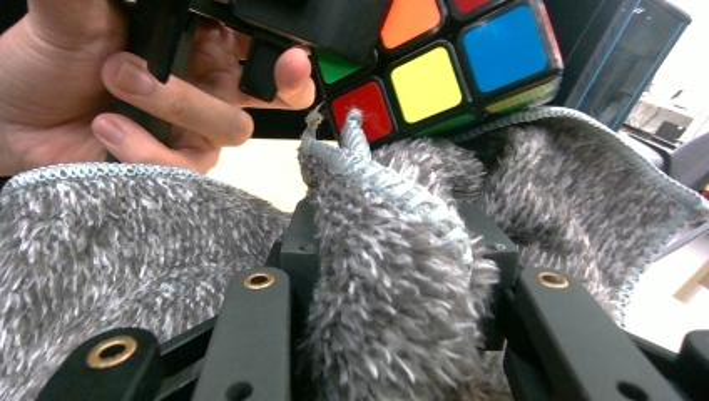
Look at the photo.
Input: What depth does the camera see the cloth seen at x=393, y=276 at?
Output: around 6.7 centimetres
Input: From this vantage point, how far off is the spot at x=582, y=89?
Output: around 130.0 centimetres
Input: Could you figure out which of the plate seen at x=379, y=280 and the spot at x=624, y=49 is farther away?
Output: not found
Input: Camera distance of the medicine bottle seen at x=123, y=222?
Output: not found
